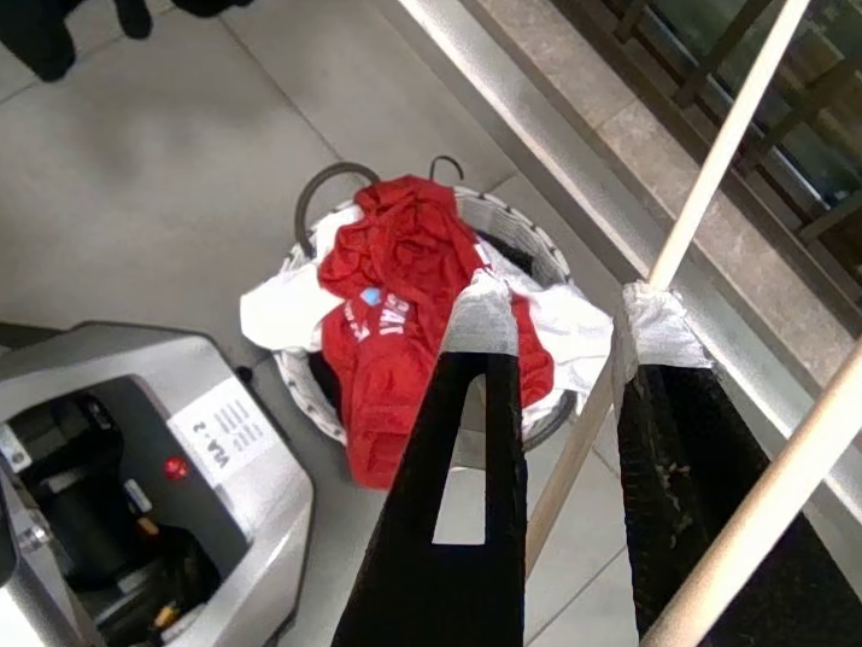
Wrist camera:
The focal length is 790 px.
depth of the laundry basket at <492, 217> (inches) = 40.4
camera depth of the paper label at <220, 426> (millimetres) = 959
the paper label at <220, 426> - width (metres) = 0.094
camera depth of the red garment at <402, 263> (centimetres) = 91.2
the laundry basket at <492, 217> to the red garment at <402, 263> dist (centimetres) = 16.9
